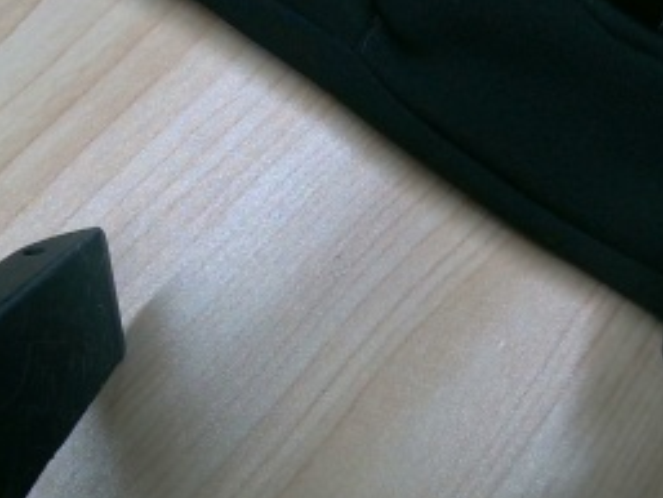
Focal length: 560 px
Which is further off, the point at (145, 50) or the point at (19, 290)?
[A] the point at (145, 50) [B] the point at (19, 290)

A

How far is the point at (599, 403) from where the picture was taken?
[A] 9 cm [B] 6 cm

A

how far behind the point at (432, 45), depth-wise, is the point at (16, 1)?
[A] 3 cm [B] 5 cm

A

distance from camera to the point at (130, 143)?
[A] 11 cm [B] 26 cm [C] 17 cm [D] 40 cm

A

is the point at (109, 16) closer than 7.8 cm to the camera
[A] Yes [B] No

B

